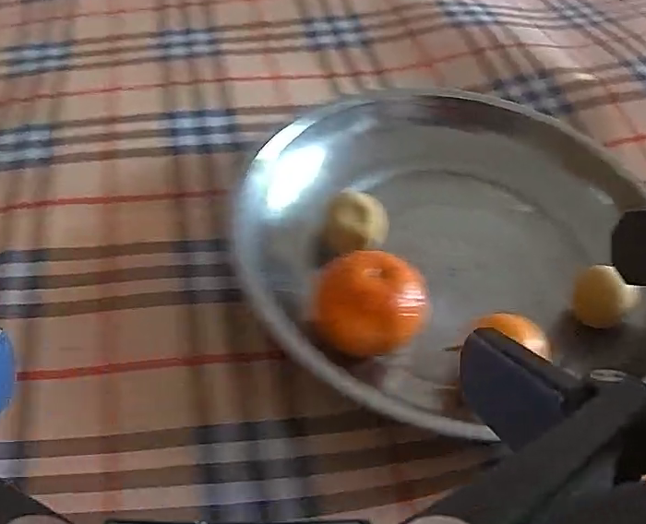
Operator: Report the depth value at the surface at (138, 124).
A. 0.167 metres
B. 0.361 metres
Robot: B
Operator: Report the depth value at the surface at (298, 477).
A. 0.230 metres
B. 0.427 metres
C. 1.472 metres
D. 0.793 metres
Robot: A
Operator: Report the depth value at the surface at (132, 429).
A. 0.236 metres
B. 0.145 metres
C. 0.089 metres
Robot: A
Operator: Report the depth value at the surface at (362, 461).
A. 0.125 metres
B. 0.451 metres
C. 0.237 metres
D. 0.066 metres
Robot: C
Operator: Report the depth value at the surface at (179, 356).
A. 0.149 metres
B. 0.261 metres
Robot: B
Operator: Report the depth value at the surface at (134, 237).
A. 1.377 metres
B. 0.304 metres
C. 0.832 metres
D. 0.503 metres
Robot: B
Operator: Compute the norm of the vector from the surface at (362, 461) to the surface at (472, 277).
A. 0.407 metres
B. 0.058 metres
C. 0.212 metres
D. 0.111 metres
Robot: D
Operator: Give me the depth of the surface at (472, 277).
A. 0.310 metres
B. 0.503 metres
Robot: A
